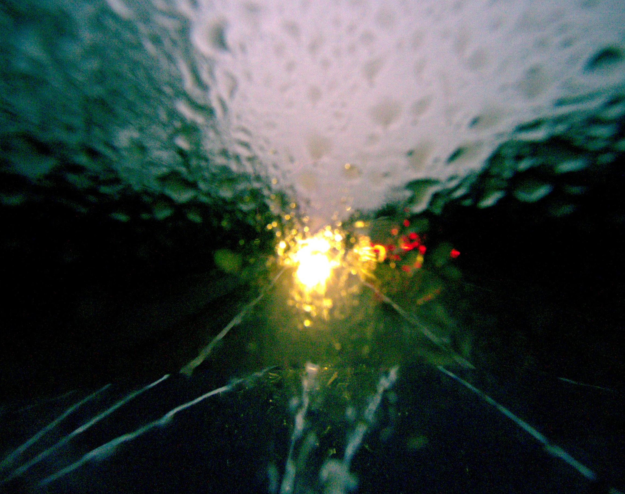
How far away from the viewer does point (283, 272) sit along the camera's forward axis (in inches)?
499

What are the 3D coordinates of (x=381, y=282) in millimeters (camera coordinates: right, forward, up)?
(2578, 9227, -1322)

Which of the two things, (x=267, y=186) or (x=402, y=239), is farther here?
(x=267, y=186)

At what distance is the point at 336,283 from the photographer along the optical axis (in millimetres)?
9411

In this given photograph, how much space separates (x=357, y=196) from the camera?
112 feet

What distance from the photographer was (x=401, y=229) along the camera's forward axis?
1008 cm

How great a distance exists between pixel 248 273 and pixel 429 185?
111 ft

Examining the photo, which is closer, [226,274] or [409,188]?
[226,274]

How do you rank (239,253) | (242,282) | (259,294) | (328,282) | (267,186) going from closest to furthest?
1. (259,294)
2. (328,282)
3. (242,282)
4. (239,253)
5. (267,186)

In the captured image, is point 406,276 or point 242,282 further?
point 242,282

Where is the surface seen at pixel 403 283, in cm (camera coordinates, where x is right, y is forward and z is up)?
(346, 944, -137)

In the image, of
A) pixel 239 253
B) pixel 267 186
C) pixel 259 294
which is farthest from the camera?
pixel 267 186

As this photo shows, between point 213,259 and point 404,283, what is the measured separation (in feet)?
62.1

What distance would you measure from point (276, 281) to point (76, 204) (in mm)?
10651

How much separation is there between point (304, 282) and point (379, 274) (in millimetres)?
3802

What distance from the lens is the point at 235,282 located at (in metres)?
11.1

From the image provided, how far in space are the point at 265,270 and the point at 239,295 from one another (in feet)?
21.5

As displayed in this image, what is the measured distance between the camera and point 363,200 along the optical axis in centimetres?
3393

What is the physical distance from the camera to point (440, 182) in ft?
114

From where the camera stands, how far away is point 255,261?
20928 mm

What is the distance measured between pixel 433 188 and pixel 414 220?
98.7ft

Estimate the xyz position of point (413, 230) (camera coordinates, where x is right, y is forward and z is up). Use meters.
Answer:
(4.10, 10.01, 0.69)

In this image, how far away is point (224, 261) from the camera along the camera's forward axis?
2449cm
